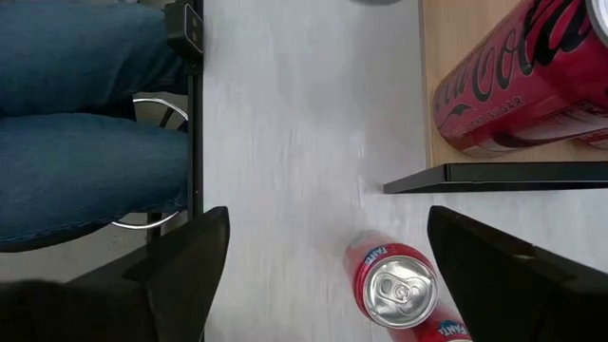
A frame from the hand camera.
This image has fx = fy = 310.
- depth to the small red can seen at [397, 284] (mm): 226
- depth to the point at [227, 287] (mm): 349
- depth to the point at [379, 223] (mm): 347
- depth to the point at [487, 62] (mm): 143
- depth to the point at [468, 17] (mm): 213
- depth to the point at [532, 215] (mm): 337
